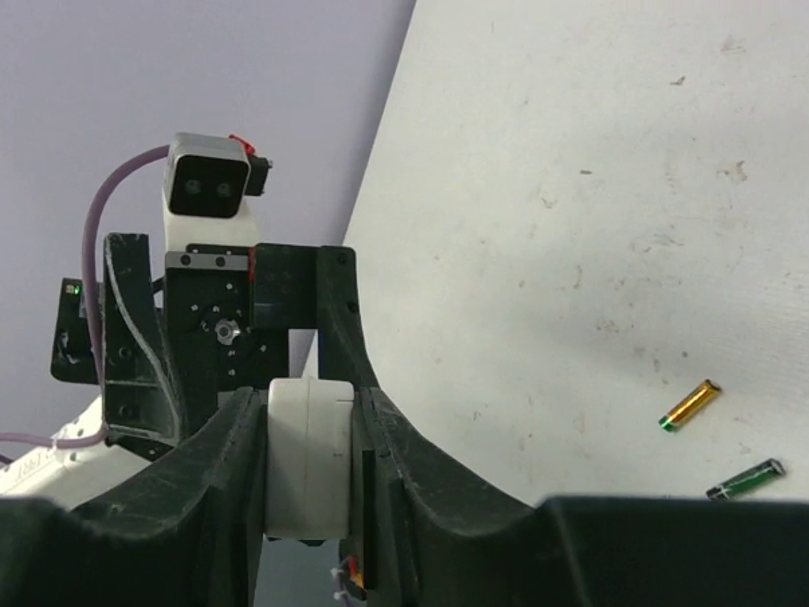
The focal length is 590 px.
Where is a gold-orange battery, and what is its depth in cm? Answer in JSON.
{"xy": [706, 392], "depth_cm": 37.0}
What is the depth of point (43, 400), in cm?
77.2
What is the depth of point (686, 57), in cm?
43.9
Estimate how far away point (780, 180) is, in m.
0.365
